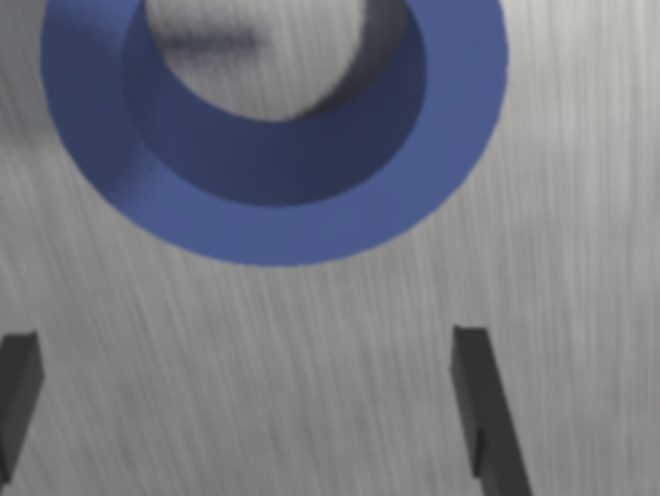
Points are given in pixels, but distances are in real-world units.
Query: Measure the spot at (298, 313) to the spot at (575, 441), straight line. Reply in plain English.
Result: In the real scene, the spot at (298, 313) and the spot at (575, 441) are separated by 4.7 in, point to point.
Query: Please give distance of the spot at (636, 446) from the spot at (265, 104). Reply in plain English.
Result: The actual distance between the spot at (636, 446) and the spot at (265, 104) is close to 7.8 in.
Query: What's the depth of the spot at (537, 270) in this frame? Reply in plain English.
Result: The spot at (537, 270) appears at a camera distance of 13.6 in.
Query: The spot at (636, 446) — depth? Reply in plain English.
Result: The photo places the spot at (636, 446) at a depth of 15.6 in.
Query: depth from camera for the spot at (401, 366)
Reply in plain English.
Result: Looking through the camera, the spot at (401, 366) is about 14.6 in away.
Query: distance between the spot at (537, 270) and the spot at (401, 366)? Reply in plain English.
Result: The estimated distance from the spot at (401, 366) to the spot at (537, 270) is 2.4 in.
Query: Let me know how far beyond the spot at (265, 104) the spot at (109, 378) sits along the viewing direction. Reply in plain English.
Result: The difference in camera distance, the spot at (109, 378) minus the spot at (265, 104), is 2.5 in.
